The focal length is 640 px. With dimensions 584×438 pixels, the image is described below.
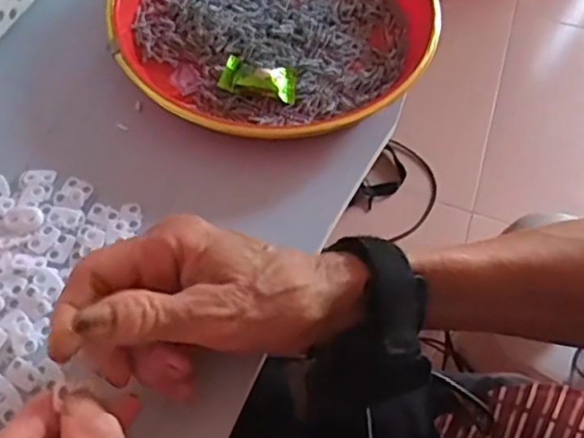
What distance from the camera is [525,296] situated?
12.85 inches

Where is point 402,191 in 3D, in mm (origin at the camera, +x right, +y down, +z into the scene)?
(211, -55, 1236)

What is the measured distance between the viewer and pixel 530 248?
0.341 m

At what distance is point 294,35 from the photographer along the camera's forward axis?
17.14 inches

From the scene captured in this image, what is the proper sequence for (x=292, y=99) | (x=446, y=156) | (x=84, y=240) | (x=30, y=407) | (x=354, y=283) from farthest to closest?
(x=446, y=156)
(x=292, y=99)
(x=84, y=240)
(x=354, y=283)
(x=30, y=407)

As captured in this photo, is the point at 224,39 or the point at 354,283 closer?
the point at 354,283

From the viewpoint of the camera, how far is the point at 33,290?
0.343m

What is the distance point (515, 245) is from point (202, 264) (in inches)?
6.57

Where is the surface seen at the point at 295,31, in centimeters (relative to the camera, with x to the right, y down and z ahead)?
(0.2, -13.1, 43.6)

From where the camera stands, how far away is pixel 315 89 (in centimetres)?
41.8

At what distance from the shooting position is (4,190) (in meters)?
0.376

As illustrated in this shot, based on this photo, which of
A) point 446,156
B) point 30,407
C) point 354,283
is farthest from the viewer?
point 446,156

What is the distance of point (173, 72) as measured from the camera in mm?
426

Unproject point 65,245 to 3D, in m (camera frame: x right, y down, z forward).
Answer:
(-0.130, 0.015, 0.361)

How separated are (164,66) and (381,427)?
0.308 meters

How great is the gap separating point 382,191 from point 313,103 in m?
0.845

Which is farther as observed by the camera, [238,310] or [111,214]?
[111,214]

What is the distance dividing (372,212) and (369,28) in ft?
2.584

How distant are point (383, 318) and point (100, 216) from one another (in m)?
0.176

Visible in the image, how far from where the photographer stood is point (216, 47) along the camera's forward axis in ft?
1.408

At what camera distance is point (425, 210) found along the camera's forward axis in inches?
48.26

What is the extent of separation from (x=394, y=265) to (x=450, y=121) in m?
1.790

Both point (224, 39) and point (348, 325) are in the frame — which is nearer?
point (348, 325)
